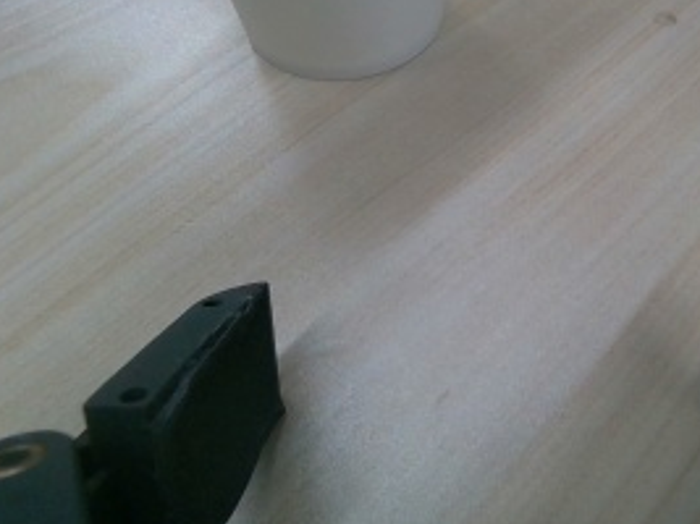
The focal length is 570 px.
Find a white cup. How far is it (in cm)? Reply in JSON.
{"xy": [339, 22], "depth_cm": 12.9}
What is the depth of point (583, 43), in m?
0.151
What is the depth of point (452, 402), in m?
0.104
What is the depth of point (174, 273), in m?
0.117
